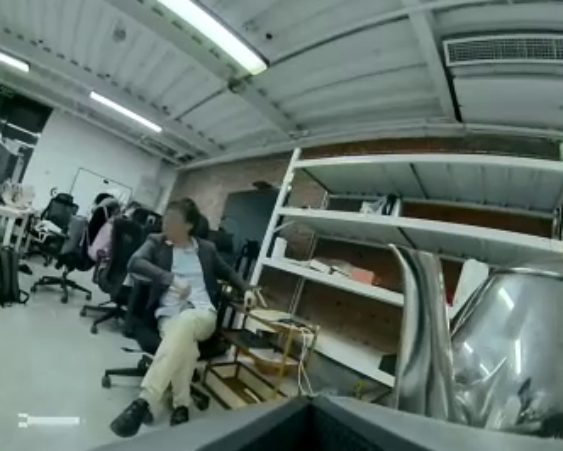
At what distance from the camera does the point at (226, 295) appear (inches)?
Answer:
61.4 in
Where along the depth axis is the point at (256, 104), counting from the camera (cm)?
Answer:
292.0 cm
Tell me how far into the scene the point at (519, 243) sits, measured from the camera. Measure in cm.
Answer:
87.0 cm
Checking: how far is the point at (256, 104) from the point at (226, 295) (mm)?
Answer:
2292 mm
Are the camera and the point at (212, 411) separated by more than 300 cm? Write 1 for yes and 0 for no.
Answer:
0
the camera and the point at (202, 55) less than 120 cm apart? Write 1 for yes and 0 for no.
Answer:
0
